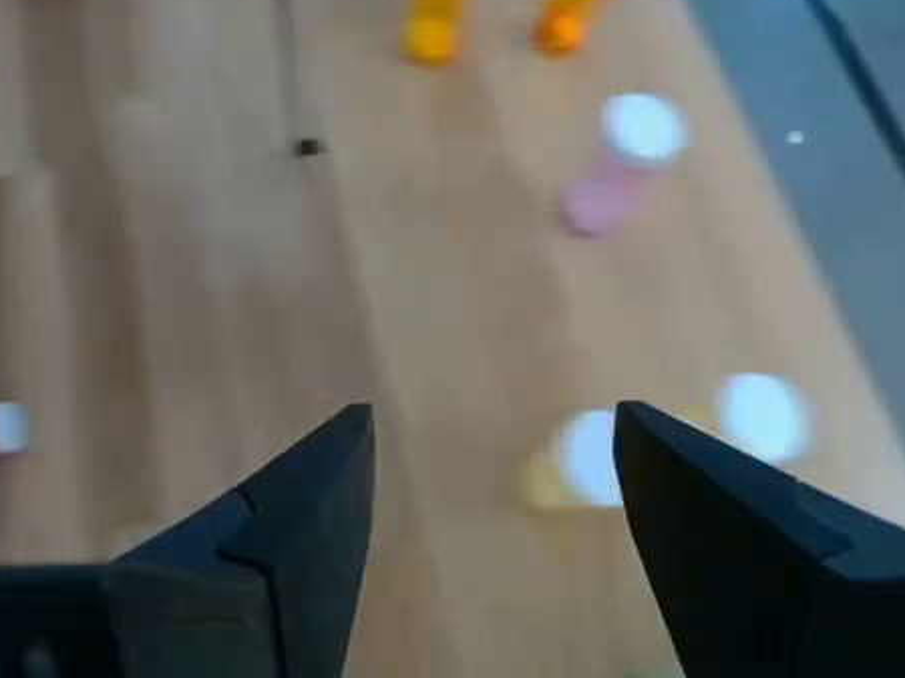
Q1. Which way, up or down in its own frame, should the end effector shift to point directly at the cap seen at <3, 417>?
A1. down

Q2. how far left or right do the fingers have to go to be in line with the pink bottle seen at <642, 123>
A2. 5.7 cm to the right

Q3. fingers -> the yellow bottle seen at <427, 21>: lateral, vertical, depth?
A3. 1.7 cm to the left, 7.7 cm up, 20.9 cm forward

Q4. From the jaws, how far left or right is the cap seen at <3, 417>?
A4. 24.1 cm to the left

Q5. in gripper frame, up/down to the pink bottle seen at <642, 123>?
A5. 4.0 cm up

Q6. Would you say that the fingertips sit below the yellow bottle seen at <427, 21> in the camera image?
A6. yes

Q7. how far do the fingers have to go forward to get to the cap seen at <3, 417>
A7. 20.1 cm

